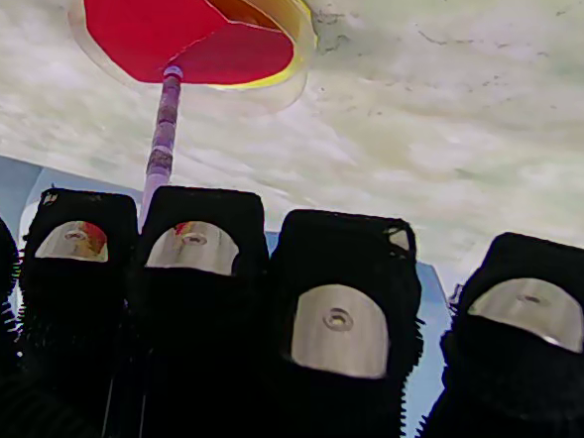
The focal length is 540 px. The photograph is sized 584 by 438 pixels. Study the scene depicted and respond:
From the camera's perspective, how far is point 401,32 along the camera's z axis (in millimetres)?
180

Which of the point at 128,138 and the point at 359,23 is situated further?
the point at 128,138

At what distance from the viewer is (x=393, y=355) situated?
0.250 ft

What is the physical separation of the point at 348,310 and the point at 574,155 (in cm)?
19.0

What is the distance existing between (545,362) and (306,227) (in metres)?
0.036

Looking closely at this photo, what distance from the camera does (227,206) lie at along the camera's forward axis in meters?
0.089

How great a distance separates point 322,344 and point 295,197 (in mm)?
275

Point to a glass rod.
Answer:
[163, 130]

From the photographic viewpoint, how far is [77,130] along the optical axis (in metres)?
0.318

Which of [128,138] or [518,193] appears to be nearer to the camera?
[518,193]

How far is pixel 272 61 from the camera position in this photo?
0.192m

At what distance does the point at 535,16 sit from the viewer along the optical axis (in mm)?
166

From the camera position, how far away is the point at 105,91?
0.259 meters

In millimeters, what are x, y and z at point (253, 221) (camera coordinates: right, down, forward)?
(-7, 0, 89)

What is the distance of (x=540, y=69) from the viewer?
18.7cm

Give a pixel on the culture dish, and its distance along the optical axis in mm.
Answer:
(194, 22), 171 mm

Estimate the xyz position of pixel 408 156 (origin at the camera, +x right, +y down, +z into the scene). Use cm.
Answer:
(5.0, -2.9, 26.2)

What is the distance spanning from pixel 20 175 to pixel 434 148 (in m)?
0.371

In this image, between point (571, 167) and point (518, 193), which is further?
point (518, 193)
